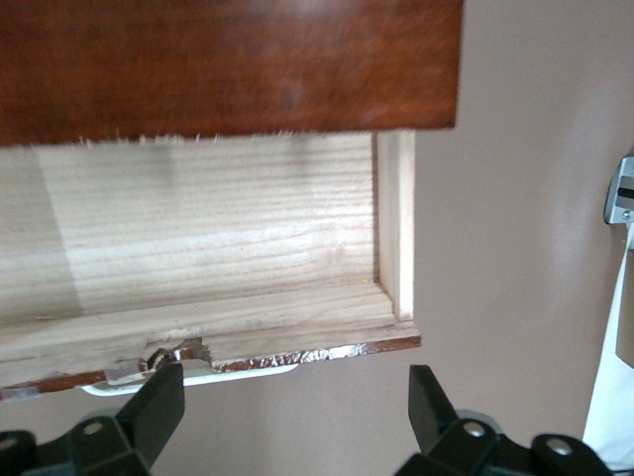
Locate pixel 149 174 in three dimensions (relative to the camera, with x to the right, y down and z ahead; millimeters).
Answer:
(-123, -49, 275)

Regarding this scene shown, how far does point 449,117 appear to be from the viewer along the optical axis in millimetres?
200

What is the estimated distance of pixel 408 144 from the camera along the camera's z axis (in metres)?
0.24

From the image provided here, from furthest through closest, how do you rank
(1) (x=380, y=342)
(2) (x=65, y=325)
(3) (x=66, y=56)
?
(2) (x=65, y=325), (1) (x=380, y=342), (3) (x=66, y=56)

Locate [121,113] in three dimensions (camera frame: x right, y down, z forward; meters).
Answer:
(-0.094, -0.061, 0.180)

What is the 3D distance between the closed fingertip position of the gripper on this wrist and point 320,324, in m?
0.11

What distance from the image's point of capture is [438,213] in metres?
0.44

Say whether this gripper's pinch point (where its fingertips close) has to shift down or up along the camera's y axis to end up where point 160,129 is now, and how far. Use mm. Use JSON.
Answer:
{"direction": "up", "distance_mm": 117}

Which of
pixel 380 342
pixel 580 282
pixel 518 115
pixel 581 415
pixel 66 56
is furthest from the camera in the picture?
pixel 581 415

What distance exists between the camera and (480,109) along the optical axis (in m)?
0.41

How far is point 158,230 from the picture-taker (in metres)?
0.29

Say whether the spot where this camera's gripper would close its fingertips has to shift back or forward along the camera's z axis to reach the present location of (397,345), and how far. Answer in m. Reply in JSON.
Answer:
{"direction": "forward", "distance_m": 0.097}

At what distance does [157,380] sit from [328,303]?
0.556ft

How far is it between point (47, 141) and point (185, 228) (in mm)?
120

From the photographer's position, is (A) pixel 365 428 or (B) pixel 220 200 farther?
(A) pixel 365 428

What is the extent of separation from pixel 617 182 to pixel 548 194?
0.269 feet

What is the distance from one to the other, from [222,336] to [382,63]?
0.670ft

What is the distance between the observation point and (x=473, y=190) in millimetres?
440

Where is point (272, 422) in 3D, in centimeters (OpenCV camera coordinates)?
(-6.1, 23.4, 49.5)

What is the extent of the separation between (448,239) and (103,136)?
14.79 inches

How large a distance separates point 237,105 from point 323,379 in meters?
0.39

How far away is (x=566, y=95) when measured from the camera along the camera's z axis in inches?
16.62

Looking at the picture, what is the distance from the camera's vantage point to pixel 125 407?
117mm

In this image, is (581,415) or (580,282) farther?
(581,415)

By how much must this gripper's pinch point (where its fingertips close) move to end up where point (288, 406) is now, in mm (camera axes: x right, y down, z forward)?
(-30, 148, 327)

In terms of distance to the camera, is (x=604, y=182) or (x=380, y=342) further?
(x=604, y=182)

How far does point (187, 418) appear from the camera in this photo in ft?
1.56
